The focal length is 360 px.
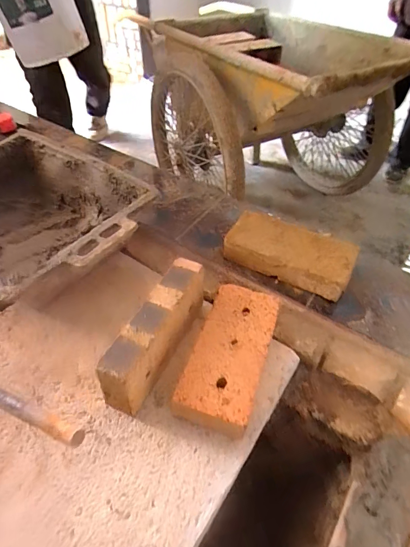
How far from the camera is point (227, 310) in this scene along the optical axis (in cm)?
61.3

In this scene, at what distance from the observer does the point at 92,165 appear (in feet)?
2.524

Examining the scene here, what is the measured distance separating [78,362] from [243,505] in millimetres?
567

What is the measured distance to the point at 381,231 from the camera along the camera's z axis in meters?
1.754

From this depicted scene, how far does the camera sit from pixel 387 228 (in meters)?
1.757

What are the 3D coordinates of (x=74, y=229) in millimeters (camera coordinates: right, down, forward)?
(-289, -97, 805)

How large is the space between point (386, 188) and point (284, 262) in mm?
1564

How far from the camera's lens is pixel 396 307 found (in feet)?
2.171

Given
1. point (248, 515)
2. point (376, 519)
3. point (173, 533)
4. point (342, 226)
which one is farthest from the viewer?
point (342, 226)

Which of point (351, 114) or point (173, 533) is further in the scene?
point (351, 114)

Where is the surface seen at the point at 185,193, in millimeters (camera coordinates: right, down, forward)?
(-48, -197, 898)

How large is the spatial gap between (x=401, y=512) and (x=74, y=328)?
595 millimetres

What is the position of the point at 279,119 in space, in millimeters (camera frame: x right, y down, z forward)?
(236, -485, 1145)

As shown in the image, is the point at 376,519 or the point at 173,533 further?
the point at 376,519

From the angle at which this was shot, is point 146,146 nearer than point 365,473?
No

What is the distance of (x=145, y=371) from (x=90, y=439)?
12.4 cm

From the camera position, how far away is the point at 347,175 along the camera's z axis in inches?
74.70

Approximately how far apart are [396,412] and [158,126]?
139.7 centimetres

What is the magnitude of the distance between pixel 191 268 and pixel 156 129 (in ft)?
3.720

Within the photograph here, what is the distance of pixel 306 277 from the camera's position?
664 mm

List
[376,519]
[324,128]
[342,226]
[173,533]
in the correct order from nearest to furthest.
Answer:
[173,533]
[376,519]
[324,128]
[342,226]

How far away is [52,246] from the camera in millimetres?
751

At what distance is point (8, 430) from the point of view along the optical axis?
518mm
